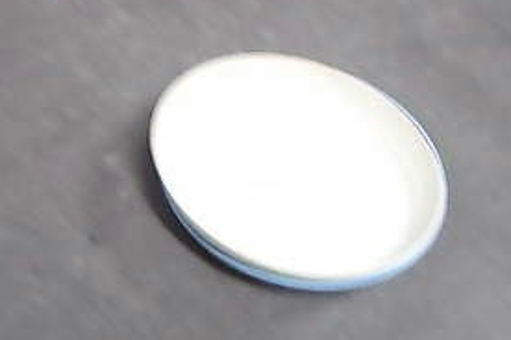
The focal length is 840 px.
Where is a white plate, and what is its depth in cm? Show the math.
Pixel: (297, 170)
Edge pixels: (157, 108), (434, 236)
Span in the image = sqrt((434 - 157)^2 + (236 - 108)^2) = 305 px
Real span ≈ 20.5 cm
Distance = focal length * real span / span in the image = 840 * 20.5 / 305 = 56.5 cm
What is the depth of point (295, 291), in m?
0.54
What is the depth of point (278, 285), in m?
0.54
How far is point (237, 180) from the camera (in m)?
0.57
